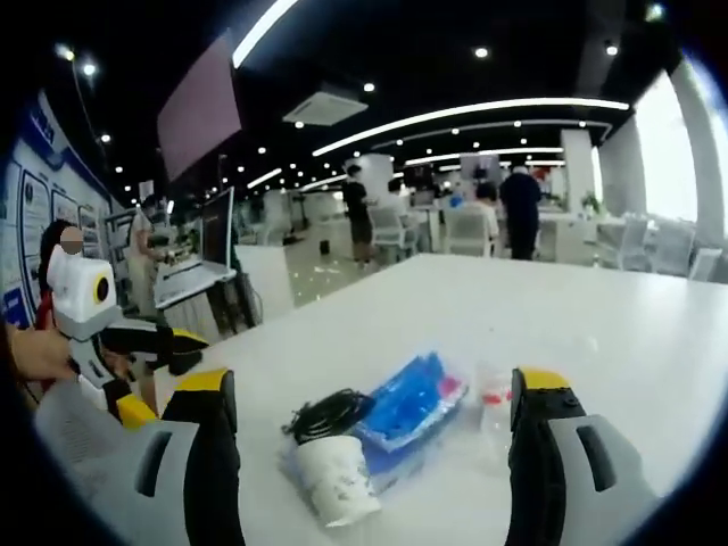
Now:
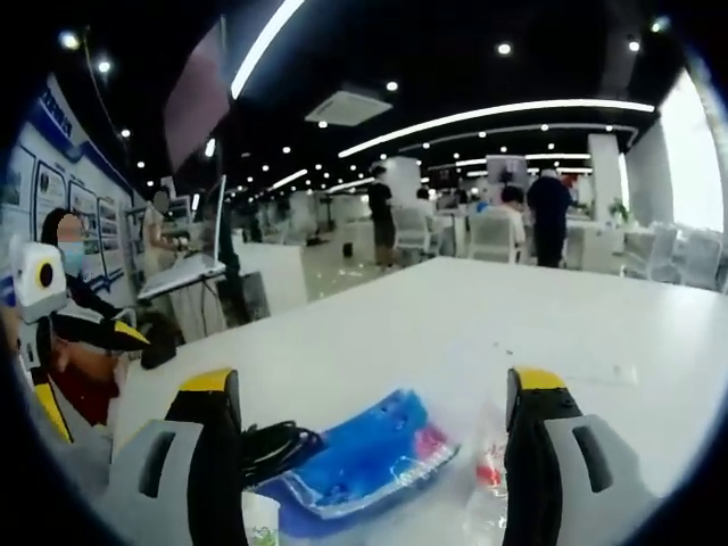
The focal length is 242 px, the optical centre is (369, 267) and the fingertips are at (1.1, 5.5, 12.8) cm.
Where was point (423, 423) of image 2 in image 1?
[441, 375]
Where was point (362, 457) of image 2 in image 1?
[404, 404]
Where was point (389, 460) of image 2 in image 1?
[423, 403]
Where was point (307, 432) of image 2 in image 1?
[360, 396]
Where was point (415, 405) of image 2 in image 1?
[435, 363]
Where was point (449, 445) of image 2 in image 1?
[461, 387]
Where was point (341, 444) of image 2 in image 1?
[388, 398]
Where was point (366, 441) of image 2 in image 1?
[404, 393]
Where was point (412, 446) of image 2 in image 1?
[436, 392]
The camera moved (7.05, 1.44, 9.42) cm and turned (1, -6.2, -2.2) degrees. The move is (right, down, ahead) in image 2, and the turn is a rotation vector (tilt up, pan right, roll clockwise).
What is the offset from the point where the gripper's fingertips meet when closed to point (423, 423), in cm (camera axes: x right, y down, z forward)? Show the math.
Same point in image 1: (441, 375)
Lens distortion: noticeable, but triangulation still works here
With the camera's turn undone = (441, 375) rotated by (-1, 6.2, 2.2) degrees = (467, 388)
Disparity in x = 467 - 423 = 44 px
Pixels from centre = 467 - 369 = 98 px
Depth = (focal length * move right - pixels from centre * move ahead) / disparity = (242 * 7.05 - 98 * 9.42) / 44 = (1706.1 - 923.16) / 44 = 782.94 / 44 = 17.8 cm
Right of the camera ~ 4.7 cm
Down from the camera ~ 13.8 cm
Offset = (right, down, depth) - fingertips = (4.7, 13.8, 17.8) - (1.1, 5.5, 12.8) = (3.6, 8.3, 5.0) cm
Between the fingers? no
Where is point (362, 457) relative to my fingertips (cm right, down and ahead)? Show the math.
Same point in image 1: (404, 404)
Lens distortion: too large to triangulate
Depth by eye ~ 15.5 cm
Right of the camera ~ -0.6 cm
Down from the camera ~ 15.8 cm
Offset = (right, down, depth) - fingertips = (-0.6, 15.8, 15.5) - (1.1, 5.5, 12.8) = (-1.7, 10.3, 2.7) cm
Between the fingers? no
